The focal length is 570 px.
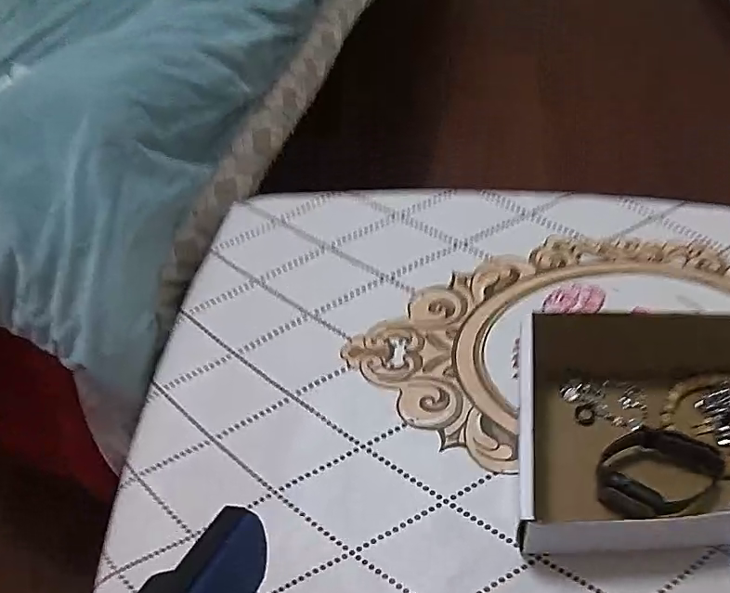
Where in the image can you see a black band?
(663, 471)

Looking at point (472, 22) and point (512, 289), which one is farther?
point (472, 22)

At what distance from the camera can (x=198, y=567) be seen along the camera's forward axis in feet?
0.306

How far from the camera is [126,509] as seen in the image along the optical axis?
35.4 cm

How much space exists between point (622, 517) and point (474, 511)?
88 mm

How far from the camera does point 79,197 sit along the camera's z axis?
1.283ft

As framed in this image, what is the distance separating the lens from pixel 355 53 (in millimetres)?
1651

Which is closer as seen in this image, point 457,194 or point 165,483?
point 165,483

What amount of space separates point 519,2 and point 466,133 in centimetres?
86.7

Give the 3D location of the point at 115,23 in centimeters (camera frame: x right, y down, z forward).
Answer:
(-35.1, -36.1, 65.1)

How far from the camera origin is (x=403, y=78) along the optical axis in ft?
4.939

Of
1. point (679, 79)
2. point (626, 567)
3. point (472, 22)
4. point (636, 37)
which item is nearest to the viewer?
point (626, 567)

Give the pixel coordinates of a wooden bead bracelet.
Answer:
[714, 397]

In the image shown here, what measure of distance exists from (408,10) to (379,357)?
177.6 cm

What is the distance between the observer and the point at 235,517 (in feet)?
0.356

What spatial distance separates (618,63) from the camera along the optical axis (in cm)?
143.1

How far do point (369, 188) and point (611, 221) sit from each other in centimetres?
82.5

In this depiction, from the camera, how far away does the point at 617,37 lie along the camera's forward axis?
5.056 ft

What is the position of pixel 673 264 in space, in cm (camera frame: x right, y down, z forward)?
(23.6, -2.9, 39.5)

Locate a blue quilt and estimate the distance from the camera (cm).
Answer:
[55,105], 41.8 cm
